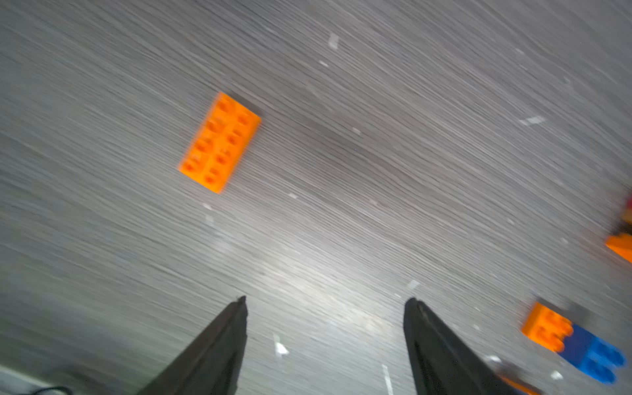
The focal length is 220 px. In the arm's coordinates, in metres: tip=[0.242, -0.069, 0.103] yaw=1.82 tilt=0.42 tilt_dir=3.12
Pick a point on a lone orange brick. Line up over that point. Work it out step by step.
Lone orange brick: pixel (219, 142)
Where the gripper would land: (308, 247)
Offset right in the picture ≈ -0.065 m
Offset up in the picture ≈ 0.080 m
Picture right, in the arm's axes = (cos(yaw), sin(yaw)) = (cos(1.82), sin(1.82)) = (-0.247, 0.969)
Picture up, in the arm's axes = (-sin(yaw), cos(yaw)) = (-0.969, -0.247)
Move = offset right × picture right + offset up × picture up = -0.065 × (-0.247, 0.969) + 0.080 × (-0.969, -0.247) = (-0.061, -0.083) m
Target = tip + move = (0.242, -0.069) + (-0.061, -0.083) = (0.181, -0.152) m
Distance to move = √((-0.061)² + (-0.083)²) = 0.103 m
Already lined up (within 0.02 m)? 0.103 ≥ 0.02, so no
